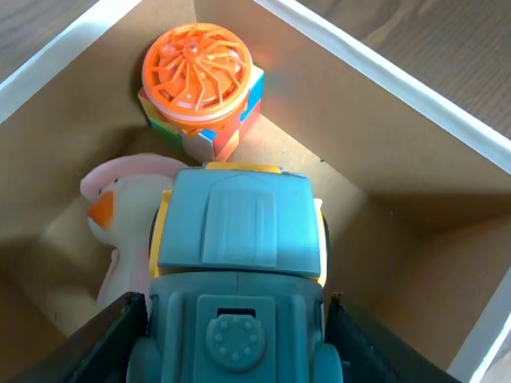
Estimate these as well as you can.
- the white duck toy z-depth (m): 0.164
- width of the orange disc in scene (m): 0.049
